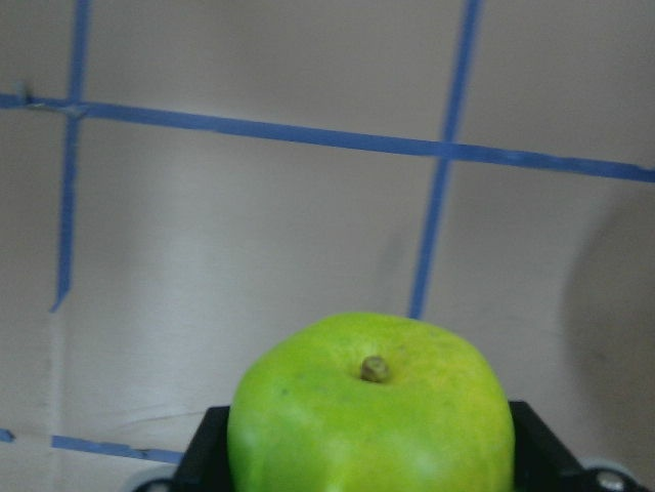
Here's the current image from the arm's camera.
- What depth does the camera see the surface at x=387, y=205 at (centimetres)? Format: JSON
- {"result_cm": 31.3}
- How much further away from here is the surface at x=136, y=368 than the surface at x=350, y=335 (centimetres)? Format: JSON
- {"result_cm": 19.5}
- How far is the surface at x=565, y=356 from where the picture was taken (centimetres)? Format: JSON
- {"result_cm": 32.6}
